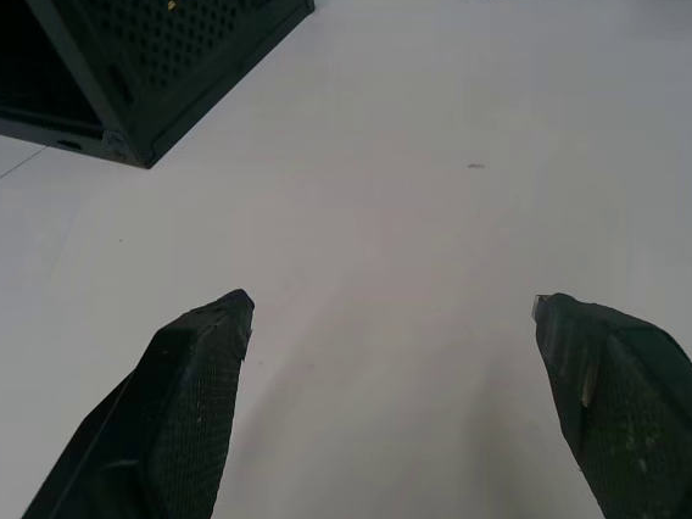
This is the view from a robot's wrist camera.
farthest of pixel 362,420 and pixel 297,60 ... pixel 297,60
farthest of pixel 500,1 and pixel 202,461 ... pixel 500,1
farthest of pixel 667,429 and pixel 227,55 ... pixel 227,55
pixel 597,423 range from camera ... 3.0 inches
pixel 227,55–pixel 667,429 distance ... 11.0 inches
